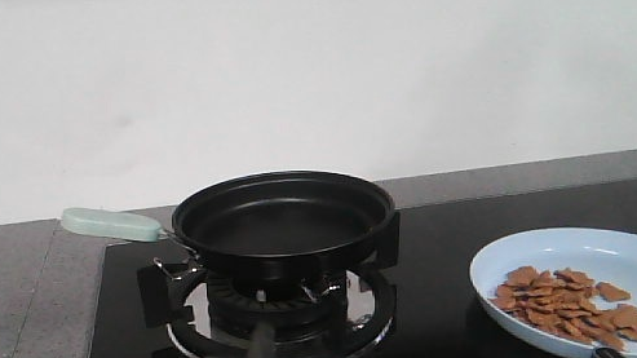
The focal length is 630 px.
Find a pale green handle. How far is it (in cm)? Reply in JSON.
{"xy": [92, 222], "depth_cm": 40.8}
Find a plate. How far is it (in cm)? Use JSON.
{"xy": [624, 259], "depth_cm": 51.6}
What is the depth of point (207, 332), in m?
0.469
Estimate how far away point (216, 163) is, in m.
0.731
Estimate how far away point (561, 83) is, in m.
0.746
